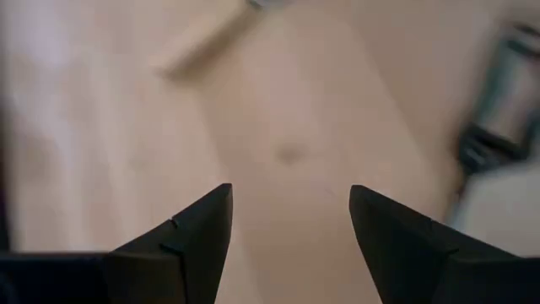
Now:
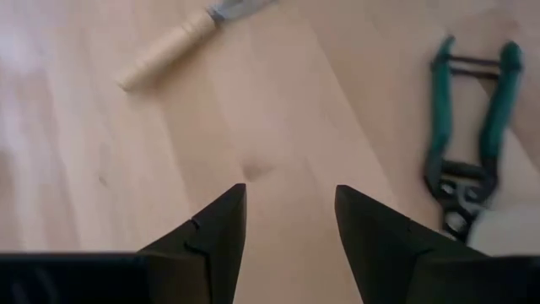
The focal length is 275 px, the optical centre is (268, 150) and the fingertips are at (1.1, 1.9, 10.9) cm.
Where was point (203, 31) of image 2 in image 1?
[239, 19]
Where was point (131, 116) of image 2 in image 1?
[167, 103]
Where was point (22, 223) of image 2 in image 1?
[60, 206]
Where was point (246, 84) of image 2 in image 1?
[281, 71]
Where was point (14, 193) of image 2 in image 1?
[53, 178]
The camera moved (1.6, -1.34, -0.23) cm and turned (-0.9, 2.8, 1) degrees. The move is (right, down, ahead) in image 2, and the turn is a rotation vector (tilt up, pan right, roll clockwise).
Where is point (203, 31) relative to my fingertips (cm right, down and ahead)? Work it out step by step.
Match in image 1: (239, 19)
Lens distortion: small
Corrected for the turn = (239, 19) rotated by (0.9, -2.8, -1) degrees = (223, 13)
Parallax in x = 223 − 203 = 20 px
Pixels from centre = 223 − 268 = -45 px
Depth = (focal length × move right − pixels from centre × move ahead) ÷ parallax = (275 × 1.6 − (-45) × (-0.23)) ÷ 20 = (440 − 10.35) ÷ 20 = 429.65 ÷ 20 = 21.5 cm
Right of the camera = (x − centre x) × depth ÷ focal length = (203 − 268) × 21.5 ÷ 275 = -5.1 cm
Down from the camera = (y − centre y) × depth ÷ focal length = (31 − 150) × 21.5 ÷ 275 = -9.3 cm
From the fingertips = (right, down, depth) − fingertips = (-5.1, -9.3, 21.5) − (1.1, 1.9, 10.9) = (-6.2, -11.2, 10.6) cm
Between the fingers? no
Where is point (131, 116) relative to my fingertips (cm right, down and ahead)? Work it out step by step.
Match in image 1: (167, 103)
Lens distortion: small
Corrected for the turn = (167, 103) rotated by (0.9, -2.8, -1) degrees = (150, 100)
Parallax in x = 150 − 131 = 19 px
Pixels from centre = 150 − 268 = -118 px
Depth = (focal length × move right − pixels from centre × move ahead) ÷ parallax = (275 × 1.6 − (-118) × (-0.23)) ÷ 19 = (440 − 27.14) ÷ 19 = 412.86 ÷ 19 = 21.7 cm
Right of the camera ≈ -11.0 cm
Down from the camera ≈ -2.6 cm
From the fingertips = (right, down, depth) − fingertips = (-11.0, -2.6, 21.7) − (1.1, 1.9, 10.9) = (-12.1, -4.5, 10.8) cm
Between the fingers? no
